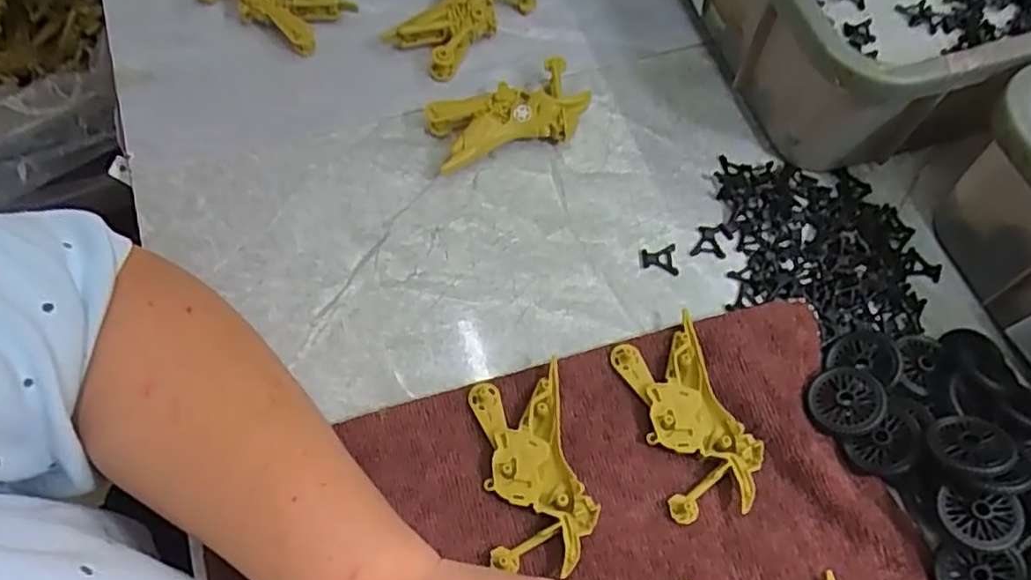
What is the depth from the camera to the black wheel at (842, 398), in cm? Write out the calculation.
Edges: (805, 402), (888, 402)
Physical size across the line of sight ≈ 4.4 cm
Apparent size = 888 - 805 = 83 px
Focal length ≈ 700 px
Depth = focal length × physical size / apparent size = 700 × 4.4 / 83 = 37.1 cm
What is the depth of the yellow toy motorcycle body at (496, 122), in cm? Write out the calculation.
Edges: (450, 147), (591, 93)
Physical size across the line of sight ≈ 9.4 cm
Apparent size = √((591 - 450)² + (147 - 93)²) = 151 px
Depth = focal length × physical size / apparent size = 700 × 9.4 / 151 = 43.6 cm
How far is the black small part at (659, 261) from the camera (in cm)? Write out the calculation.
Edges: (640, 267), (676, 267)
Physical size across the line of sight ≈ 2.1 cm
Apparent size = 676 - 640 = 36 px
Depth = focal length × physical size / apparent size = 700 × 2.1 / 36 = 40.8 cm
